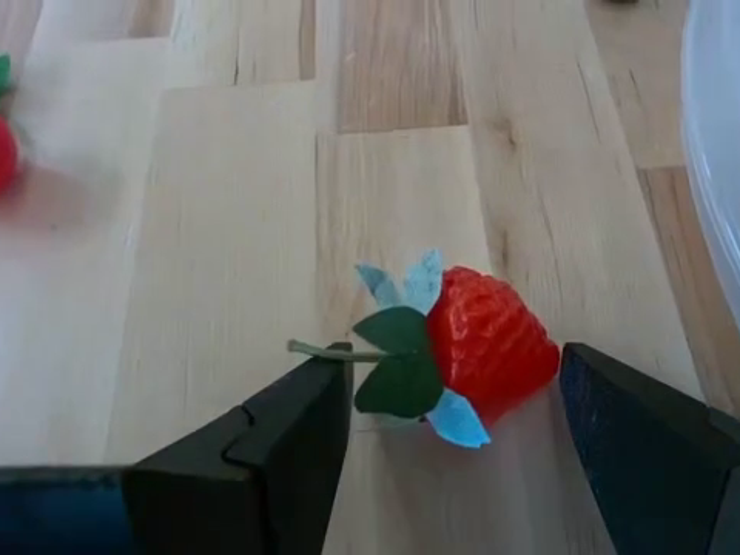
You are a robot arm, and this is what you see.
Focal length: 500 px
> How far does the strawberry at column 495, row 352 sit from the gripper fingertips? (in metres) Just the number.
0.012
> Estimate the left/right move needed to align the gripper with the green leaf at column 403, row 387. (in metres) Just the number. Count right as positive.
-0.014
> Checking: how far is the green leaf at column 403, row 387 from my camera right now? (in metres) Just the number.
0.102
